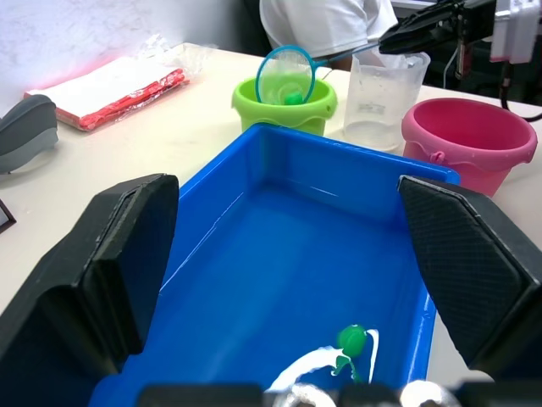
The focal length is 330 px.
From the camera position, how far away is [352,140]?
0.454 meters

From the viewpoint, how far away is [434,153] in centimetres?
28.8

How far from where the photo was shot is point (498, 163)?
0.283m

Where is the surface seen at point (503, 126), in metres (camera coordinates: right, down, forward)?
(0.232, -0.074, 0.328)

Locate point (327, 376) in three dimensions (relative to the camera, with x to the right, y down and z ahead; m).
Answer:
(0.036, 0.109, 0.208)

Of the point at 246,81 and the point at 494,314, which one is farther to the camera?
the point at 246,81

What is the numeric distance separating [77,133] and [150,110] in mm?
118

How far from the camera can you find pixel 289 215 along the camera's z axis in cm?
33.3

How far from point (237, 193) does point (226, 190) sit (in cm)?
2.5

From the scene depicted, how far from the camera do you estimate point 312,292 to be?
0.262 meters

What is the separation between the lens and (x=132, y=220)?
6.5cm

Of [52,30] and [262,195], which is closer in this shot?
[262,195]

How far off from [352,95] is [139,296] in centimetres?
40.8

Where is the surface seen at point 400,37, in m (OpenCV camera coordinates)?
(0.144, -0.180, 0.365)

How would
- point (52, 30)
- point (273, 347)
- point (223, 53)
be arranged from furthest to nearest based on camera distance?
point (223, 53) > point (52, 30) > point (273, 347)

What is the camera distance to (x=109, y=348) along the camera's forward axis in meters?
0.064

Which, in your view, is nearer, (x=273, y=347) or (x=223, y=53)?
(x=273, y=347)

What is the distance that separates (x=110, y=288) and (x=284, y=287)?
217mm

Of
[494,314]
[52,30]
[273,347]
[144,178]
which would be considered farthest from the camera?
[52,30]

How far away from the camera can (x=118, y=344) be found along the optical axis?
0.217 ft

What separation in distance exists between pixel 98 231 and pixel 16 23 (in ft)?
2.161

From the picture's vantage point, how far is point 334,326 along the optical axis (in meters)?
0.239

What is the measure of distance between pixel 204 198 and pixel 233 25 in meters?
0.827
